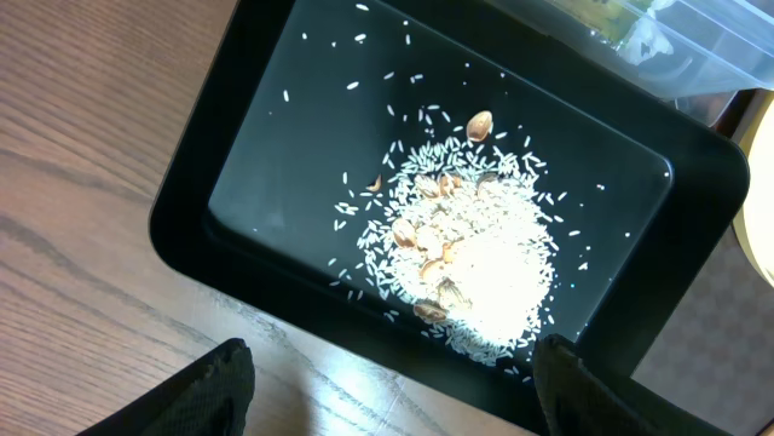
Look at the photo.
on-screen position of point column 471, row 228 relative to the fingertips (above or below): above
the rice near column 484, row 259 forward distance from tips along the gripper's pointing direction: 14cm
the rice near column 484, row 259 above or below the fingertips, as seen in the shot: above
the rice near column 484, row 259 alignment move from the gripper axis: right 6cm, then down 6cm
